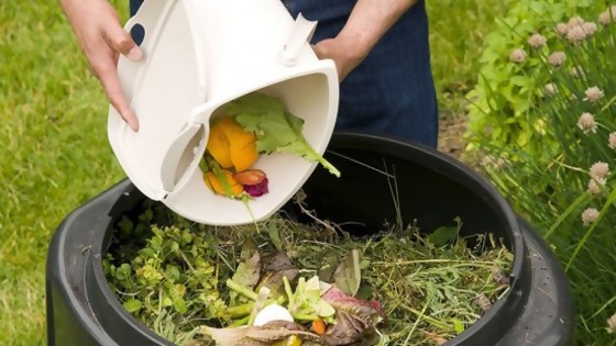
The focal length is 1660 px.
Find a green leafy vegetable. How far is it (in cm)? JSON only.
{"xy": [275, 127], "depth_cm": 187.0}
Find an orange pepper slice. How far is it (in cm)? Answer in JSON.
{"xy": [232, 144], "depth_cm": 189.1}
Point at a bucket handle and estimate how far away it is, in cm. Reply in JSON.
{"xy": [297, 40], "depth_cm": 179.1}
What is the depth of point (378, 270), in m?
2.041
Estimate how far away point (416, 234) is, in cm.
211.3
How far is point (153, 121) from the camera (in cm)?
188.2
